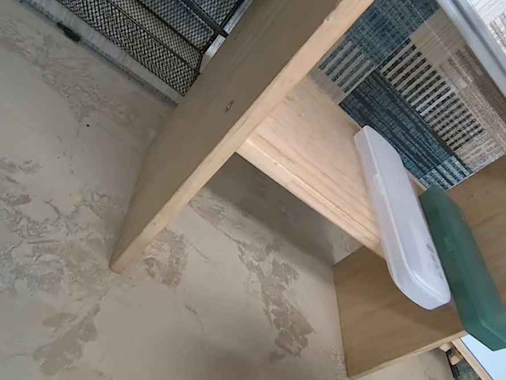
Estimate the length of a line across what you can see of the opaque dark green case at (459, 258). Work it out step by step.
True size ≈ 19.8 cm
Edges: (430, 187), (497, 349)
Size in pixels = √((497 − 430)² + (349 − 187)²) = 175 px
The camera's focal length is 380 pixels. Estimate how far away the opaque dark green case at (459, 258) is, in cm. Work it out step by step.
Distance = focal length × true size / size in pixels = 380 × 19.8 / 175 = 43.0 cm
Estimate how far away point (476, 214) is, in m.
0.52
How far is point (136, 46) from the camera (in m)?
0.57
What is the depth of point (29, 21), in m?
0.51
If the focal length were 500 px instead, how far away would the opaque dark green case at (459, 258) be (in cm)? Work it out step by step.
Distance = focal length × true size / size in pixels = 500 × 19.8 / 175 = 56.6 cm
